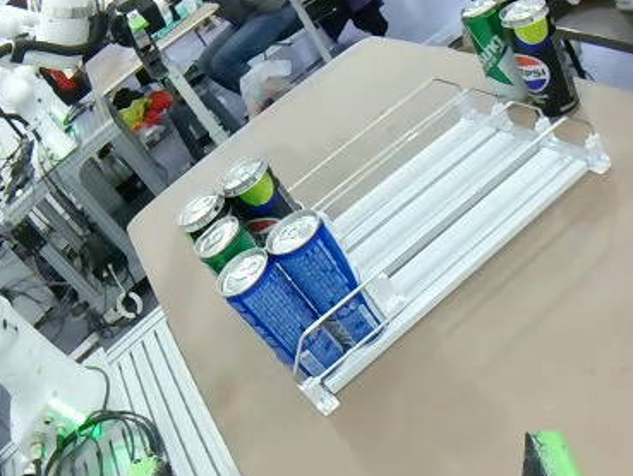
Operator: Which one's further back, the point at column 458, row 372 or the point at column 110, row 165? Return JSON.
Robot: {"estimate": "point at column 110, row 165"}
Operator: How long would a straight line from the point at column 458, row 372 to the point at column 110, row 165 be in centimeters? Return JSON.
Robot: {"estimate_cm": 299}
Operator: Which lies at the greater depth: the point at column 222, row 416 or the point at column 227, row 117? Return JSON.
Robot: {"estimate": "point at column 227, row 117"}
Operator: i need the depth for the point at column 628, row 256
Report lengths in centimeters. Return JSON.
Robot: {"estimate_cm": 49}
